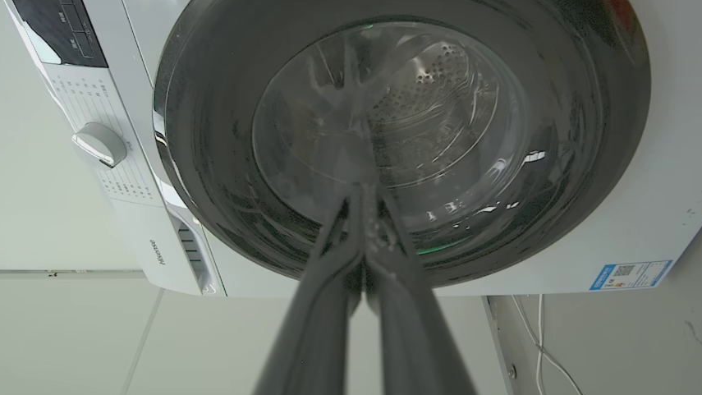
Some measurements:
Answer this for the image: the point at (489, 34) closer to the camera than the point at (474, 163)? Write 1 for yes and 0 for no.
1
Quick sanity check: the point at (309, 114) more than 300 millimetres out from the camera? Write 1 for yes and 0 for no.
1
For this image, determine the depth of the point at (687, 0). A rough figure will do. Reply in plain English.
It's 367 millimetres away.
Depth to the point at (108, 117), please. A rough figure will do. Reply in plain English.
Close to 478 millimetres.
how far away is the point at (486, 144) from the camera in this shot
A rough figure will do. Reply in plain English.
Roughly 495 millimetres from the viewpoint.
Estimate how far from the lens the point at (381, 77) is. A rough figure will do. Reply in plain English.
450 millimetres or so.
